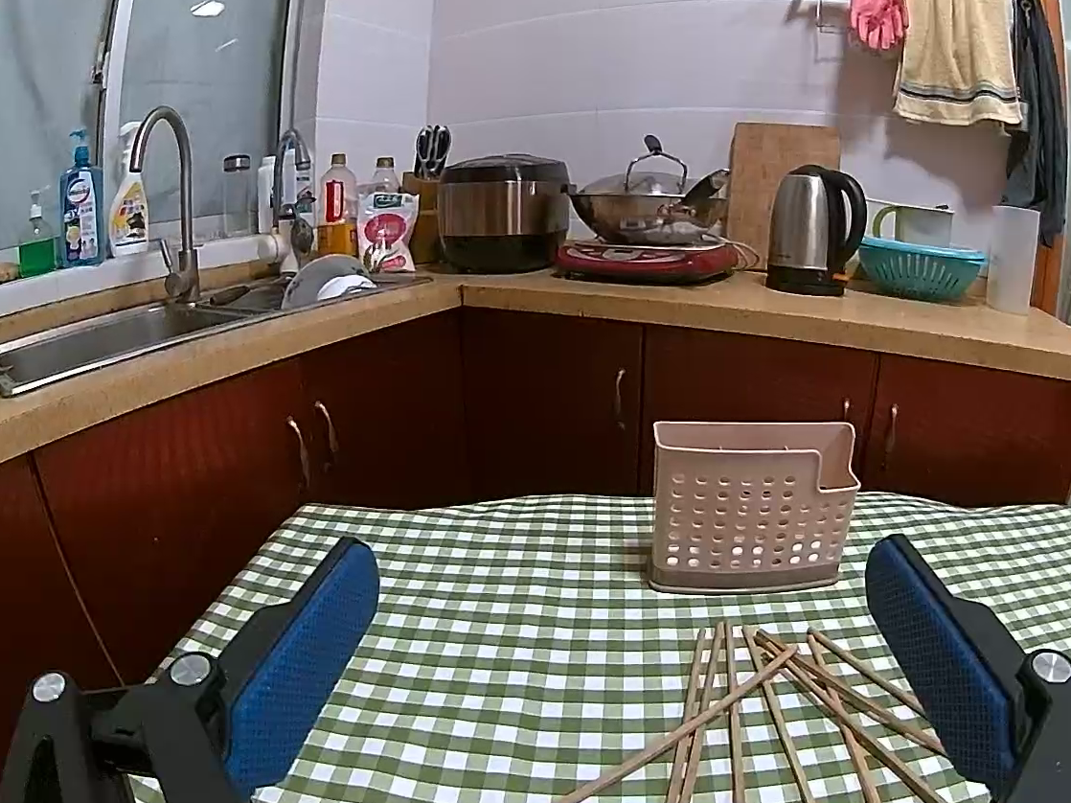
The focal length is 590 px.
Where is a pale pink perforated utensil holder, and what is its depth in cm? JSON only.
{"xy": [754, 501], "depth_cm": 48.6}
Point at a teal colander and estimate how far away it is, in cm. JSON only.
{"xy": [919, 271], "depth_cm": 101.0}
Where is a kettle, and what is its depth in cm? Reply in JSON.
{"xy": [817, 207], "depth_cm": 98.1}
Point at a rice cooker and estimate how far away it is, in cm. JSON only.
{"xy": [504, 211], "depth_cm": 112.6}
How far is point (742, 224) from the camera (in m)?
1.33
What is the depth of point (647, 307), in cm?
91.3
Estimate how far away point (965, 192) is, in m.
1.16
